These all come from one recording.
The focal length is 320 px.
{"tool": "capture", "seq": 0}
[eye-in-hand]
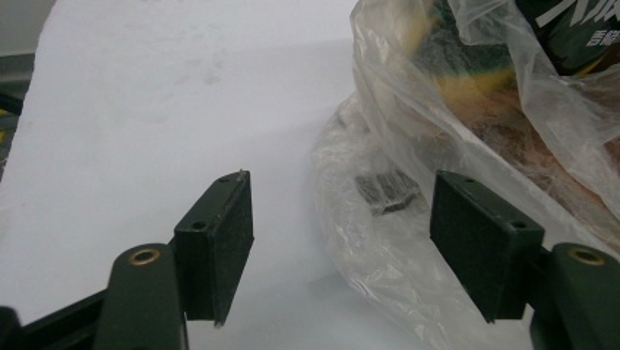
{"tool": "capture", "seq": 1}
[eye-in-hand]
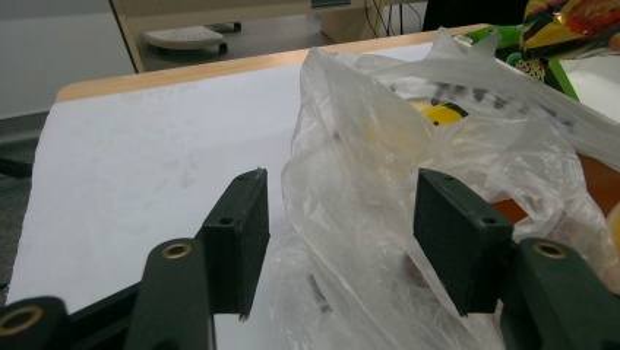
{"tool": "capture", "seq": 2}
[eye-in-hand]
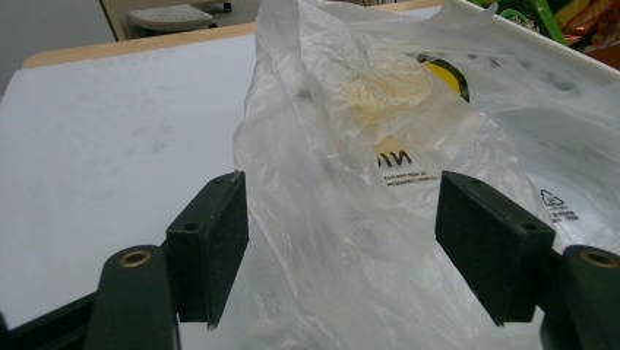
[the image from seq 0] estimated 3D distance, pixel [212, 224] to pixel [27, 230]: 5.4 inches
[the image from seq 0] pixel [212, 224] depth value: 2.7 inches
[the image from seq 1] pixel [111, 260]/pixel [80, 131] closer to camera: pixel [111, 260]
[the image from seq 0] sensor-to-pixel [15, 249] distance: 5.5 inches
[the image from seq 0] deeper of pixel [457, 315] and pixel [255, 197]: pixel [255, 197]
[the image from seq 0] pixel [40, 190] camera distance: 6.4 inches
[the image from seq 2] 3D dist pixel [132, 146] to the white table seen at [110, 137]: 1.0 inches
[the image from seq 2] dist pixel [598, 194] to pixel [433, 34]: 7.1 inches
